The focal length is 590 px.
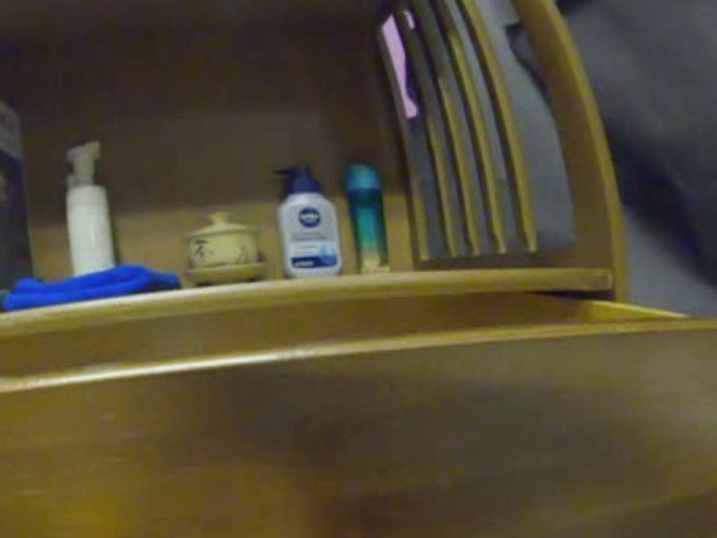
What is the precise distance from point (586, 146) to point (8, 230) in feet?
1.66

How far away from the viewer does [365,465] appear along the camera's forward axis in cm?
13.4

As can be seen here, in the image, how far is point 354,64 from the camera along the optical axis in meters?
0.68

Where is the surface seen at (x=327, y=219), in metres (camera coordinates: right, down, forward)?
(-0.030, -0.059, 0.616)

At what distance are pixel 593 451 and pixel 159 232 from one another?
0.54 m

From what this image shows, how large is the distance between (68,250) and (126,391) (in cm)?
53.1

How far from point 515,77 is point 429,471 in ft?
3.21

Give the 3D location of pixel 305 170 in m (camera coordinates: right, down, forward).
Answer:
(-0.050, -0.122, 0.623)

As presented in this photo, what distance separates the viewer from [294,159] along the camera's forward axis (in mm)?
652

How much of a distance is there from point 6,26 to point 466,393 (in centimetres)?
62.3

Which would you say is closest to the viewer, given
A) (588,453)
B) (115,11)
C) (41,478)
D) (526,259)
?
(41,478)

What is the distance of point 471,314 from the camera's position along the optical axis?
0.34 meters

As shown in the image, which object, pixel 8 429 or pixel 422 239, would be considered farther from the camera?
pixel 422 239

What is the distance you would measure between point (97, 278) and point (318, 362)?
38.6 cm

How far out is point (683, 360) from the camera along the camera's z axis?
0.17m

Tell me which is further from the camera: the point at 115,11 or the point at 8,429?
the point at 115,11

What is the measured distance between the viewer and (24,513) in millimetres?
109

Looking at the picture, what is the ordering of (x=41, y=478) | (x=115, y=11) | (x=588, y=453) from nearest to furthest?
(x=41, y=478)
(x=588, y=453)
(x=115, y=11)

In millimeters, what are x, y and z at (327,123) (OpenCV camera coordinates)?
(-25, -196, 665)

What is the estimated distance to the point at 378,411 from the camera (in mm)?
136

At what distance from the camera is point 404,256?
2.187 feet

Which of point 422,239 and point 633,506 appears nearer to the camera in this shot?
point 633,506

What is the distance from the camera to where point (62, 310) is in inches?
10.57
